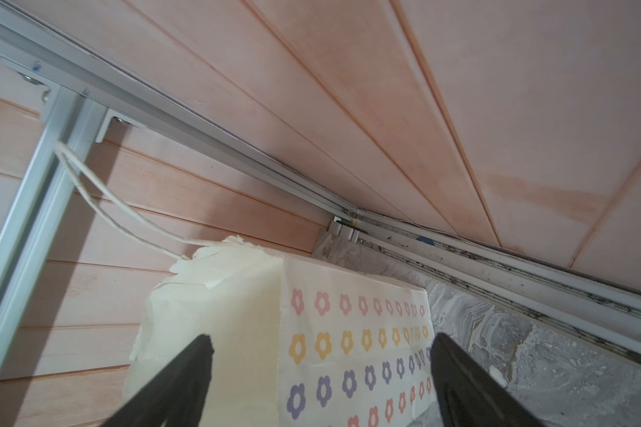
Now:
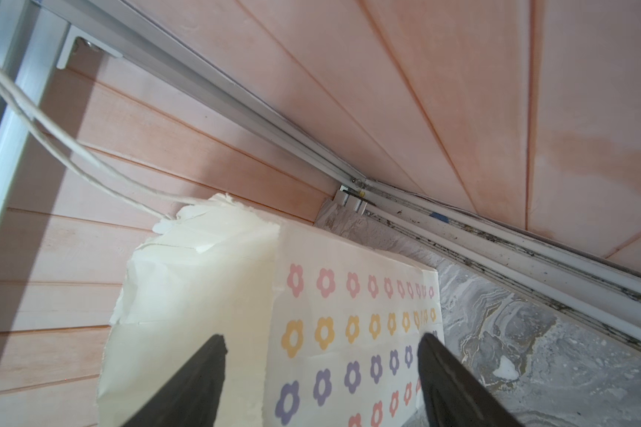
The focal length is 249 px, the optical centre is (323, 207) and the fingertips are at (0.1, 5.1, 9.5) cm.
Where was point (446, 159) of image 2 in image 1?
[419, 192]
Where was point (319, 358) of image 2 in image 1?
[320, 366]
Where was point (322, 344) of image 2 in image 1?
[321, 354]
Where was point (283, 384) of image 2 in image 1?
[291, 385]
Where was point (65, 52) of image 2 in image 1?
[103, 129]
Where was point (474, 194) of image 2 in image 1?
[450, 219]
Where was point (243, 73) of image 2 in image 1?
[244, 131]
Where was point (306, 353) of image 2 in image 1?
[309, 361]
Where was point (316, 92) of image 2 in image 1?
[307, 145]
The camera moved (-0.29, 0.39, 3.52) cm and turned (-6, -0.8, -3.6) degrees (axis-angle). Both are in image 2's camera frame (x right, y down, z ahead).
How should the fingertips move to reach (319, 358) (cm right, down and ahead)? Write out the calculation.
Match in image 1: (320, 366)
Lens distortion: small, but non-square pixels can throw off triangulation
Depth by eye ≈ 11.6 cm
Right of the camera ≈ -0.2 cm
Down from the camera ≈ 6.6 cm
From the fingertips = (right, down, depth) − fingertips = (-0.2, 6.6, 11.6) − (0.1, 5.1, 9.5) = (-0.3, 1.5, 2.1) cm
If I closed now, would that point be between the fingertips? no
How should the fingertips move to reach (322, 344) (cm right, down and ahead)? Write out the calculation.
Match in image 1: (321, 354)
Lens distortion: small
Corrected for the turn = (321, 354) rotated by (6, 0.8, 3.6) degrees = (317, 320)
Parallax in y = 320 − 344 = -24 px
Pixels from centre = 320 − 207 = 113 px
Depth = (focal length × move down − pixels from centre × move ahead) / parallax = (249 × 0.39 − 113 × 3.52) / (-24) = (97.11 − 397.76) / (-24) = -300.65 / (-24) = 12.5 cm
Right of the camera ≈ -0.1 cm
Down from the camera ≈ 6.4 cm
From the fingertips = (right, down, depth) − fingertips = (-0.1, 6.4, 12.5) − (0.1, 5.1, 9.5) = (-0.2, 1.3, 3.0) cm
If I closed now, would that point be between the fingertips? no
